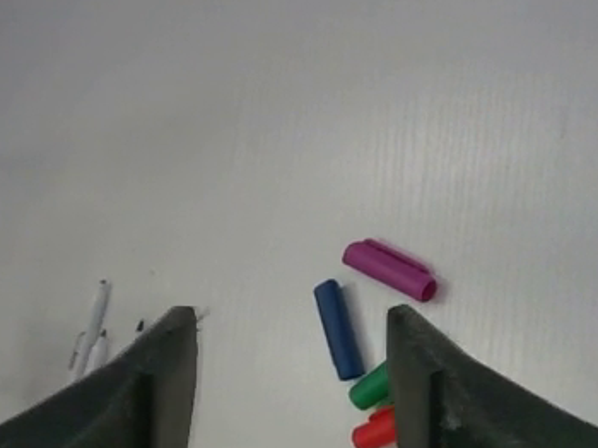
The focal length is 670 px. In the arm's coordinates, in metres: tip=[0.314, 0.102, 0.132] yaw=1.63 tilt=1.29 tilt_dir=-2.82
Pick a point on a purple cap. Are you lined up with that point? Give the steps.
Purple cap: pixel (371, 255)
Going straight down, the gripper lands at: (521, 364)
Offset right in the image ≈ -0.054 m
Offset up in the image ≈ 0.048 m
Image right, in the arm's axes = (cos(yaw), sin(yaw)) = (cos(1.63), sin(1.63)) = (-0.059, 0.998)
Image up, in the arm's axes = (-sin(yaw), cos(yaw)) = (-0.998, -0.059)
Move = offset right × image right + offset up × image up = -0.054 × (-0.059, 0.998) + 0.048 × (-0.998, -0.059) = (-0.045, -0.057) m
New position = tip + move = (0.314, 0.102) + (-0.045, -0.057) = (0.269, 0.045) m
Distance to move = √((-0.045)² + (-0.057)²) = 0.073 m
Lined up (within 0.02 m)? 0.073 ≥ 0.02, so no
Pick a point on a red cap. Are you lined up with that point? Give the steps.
Red cap: pixel (371, 435)
Going straight down, the gripper lands at: (521, 364)
Offset right in the image ≈ -0.058 m
Offset up in the image ≈ -0.023 m
Image right, in the arm's axes = (cos(yaw), sin(yaw)) = (cos(1.63), sin(1.63)) = (-0.059, 0.998)
Image up, in the arm's axes = (-sin(yaw), cos(yaw)) = (-0.998, -0.059)
Move = offset right × image right + offset up × image up = -0.058 × (-0.059, 0.998) + (-0.023) × (-0.998, -0.059) = (0.026, -0.057) m
New position = tip + move = (0.314, 0.102) + (0.026, -0.057) = (0.340, 0.045) m
Distance to move = √(0.026² + (-0.057)²) = 0.063 m
Lined up (within 0.02 m)? 0.063 ≥ 0.02, so no
